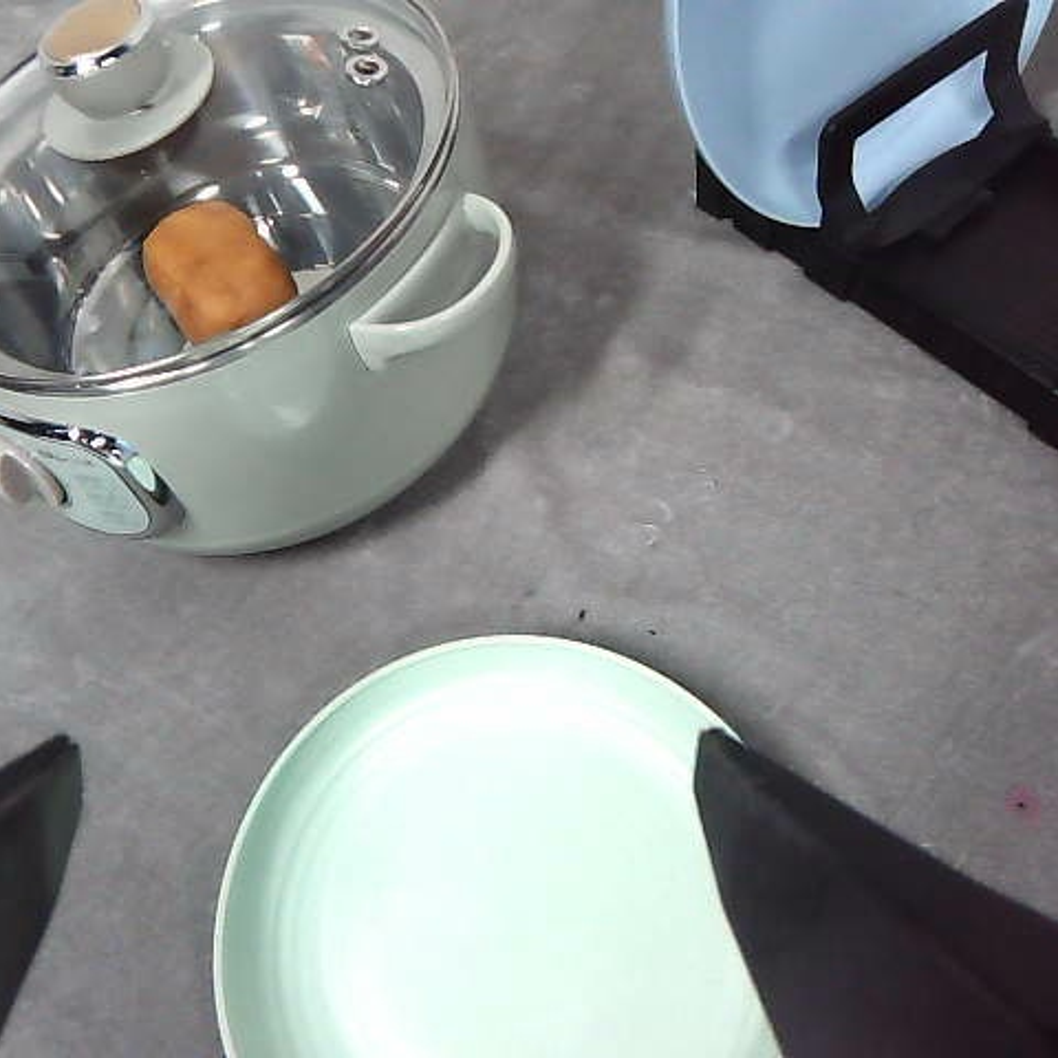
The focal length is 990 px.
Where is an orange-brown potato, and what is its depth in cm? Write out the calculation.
Pixel: (219, 270)
Edges: (160, 303), (261, 236)
Apparent size = sqrt((261 - 160)**2 + (303 - 236)**2) = 121 px
Real size ~ 5.4 cm
Depth = focal length * real size / apparent size = 990 * 5.4 / 121 = 44.2 cm
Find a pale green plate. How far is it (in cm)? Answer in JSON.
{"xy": [492, 862], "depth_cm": 35.3}
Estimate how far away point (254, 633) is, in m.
0.438
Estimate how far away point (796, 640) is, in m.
0.373
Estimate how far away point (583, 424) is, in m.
0.448
